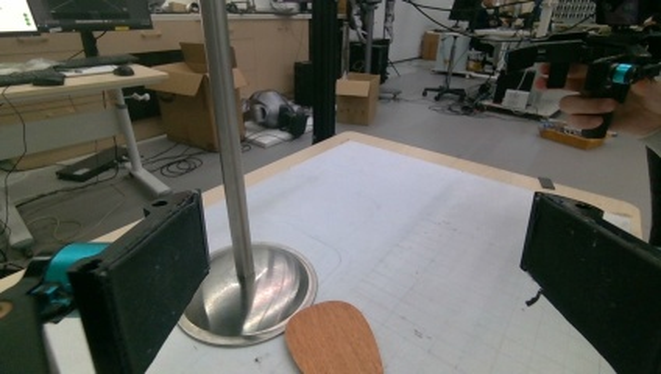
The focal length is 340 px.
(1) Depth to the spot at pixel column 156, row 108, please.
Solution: 2.6 meters.
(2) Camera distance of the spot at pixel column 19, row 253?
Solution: 1.4 meters.
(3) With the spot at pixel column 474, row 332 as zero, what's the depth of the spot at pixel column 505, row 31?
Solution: 3.4 meters.
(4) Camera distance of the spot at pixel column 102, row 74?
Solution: 1.5 meters.
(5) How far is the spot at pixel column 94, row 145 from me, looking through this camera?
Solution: 2.3 meters.
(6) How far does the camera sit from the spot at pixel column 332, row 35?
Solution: 1.5 meters.
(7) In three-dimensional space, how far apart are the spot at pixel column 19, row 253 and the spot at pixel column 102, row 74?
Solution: 0.8 meters.
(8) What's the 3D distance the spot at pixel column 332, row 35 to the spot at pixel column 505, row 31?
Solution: 3.1 meters.
